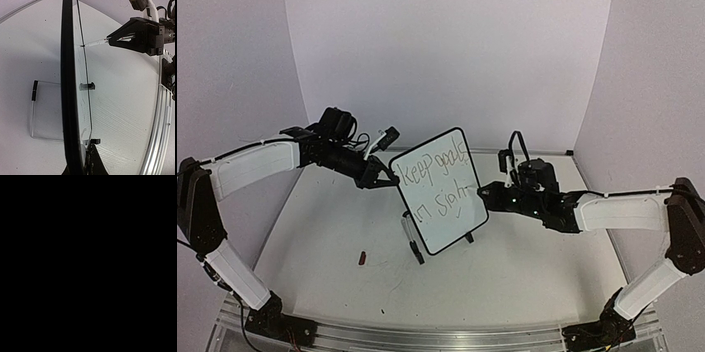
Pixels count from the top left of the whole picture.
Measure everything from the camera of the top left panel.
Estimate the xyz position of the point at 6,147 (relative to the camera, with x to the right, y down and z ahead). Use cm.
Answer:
(-19.3, 14.3, 22.9)

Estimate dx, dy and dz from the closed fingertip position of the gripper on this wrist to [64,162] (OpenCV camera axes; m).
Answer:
(-0.054, 0.133, 0.168)

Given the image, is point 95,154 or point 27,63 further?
point 27,63

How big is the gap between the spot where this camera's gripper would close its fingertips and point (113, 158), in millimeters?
267

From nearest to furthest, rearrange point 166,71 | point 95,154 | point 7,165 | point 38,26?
point 95,154 → point 7,165 → point 38,26 → point 166,71

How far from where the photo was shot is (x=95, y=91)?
1.232 ft

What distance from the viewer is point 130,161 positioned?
0.314m

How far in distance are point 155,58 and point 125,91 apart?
1.116 ft

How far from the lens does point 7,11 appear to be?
1.290 ft

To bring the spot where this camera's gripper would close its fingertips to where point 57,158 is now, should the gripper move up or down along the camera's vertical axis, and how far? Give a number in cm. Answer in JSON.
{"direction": "down", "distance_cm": 12.2}

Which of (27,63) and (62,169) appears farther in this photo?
(27,63)

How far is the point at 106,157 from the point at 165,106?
1.090 ft

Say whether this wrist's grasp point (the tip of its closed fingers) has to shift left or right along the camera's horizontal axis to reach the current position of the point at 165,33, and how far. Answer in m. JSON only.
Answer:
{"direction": "right", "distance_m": 0.165}

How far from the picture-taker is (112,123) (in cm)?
34.9

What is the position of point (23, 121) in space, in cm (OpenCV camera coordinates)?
(-15.7, 8.5, 27.0)

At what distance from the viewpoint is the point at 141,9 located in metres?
0.188

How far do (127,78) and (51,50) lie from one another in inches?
11.38

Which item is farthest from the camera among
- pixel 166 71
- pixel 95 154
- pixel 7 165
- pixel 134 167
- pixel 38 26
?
pixel 166 71

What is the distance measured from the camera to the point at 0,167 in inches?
7.92

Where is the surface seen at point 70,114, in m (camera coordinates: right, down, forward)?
(-0.006, 0.010, 0.046)

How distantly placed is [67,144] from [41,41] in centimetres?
41.4

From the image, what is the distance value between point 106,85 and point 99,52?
13.7 centimetres

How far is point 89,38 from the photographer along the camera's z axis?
1.534 feet

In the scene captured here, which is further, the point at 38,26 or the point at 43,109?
the point at 38,26

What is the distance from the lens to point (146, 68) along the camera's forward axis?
51.7cm

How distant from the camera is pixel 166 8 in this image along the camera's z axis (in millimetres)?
446

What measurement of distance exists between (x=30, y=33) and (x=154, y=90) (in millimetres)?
537
